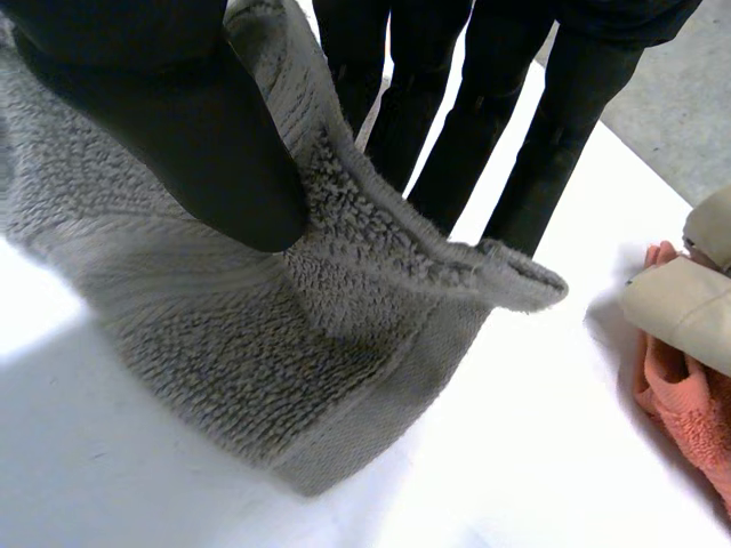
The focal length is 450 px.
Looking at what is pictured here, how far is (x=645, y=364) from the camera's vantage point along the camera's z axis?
23.0 cm

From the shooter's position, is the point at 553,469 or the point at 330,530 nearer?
the point at 330,530

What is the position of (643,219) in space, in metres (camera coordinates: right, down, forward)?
(0.252, -0.045, 0.399)

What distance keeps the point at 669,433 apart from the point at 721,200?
12.8 cm

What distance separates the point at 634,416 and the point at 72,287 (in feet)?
0.85

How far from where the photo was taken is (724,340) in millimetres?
199

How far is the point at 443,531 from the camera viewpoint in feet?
0.49

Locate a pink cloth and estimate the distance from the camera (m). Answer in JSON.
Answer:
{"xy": [685, 412], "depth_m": 0.213}

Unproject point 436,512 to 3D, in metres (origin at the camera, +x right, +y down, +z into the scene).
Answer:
(0.026, 0.083, 0.154)

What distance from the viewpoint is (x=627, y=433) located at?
224mm

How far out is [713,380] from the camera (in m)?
0.21

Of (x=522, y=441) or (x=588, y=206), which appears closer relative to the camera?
(x=522, y=441)

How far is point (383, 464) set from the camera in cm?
15.1

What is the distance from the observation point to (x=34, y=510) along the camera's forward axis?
108 millimetres

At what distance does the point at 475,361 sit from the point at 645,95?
45.7 cm

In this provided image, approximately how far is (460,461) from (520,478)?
30 millimetres

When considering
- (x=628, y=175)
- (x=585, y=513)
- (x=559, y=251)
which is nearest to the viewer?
(x=585, y=513)

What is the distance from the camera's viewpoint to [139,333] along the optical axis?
131mm
